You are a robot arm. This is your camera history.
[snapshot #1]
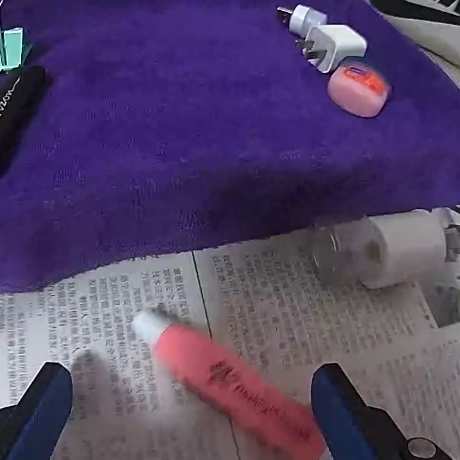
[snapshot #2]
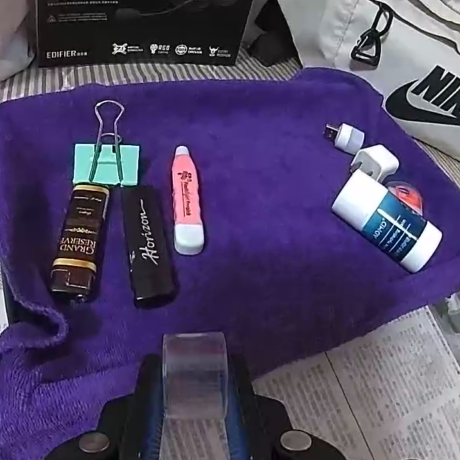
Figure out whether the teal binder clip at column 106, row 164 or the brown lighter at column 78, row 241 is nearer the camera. brown lighter
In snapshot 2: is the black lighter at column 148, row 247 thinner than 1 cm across no
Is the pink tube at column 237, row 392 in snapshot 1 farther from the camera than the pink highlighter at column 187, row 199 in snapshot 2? no
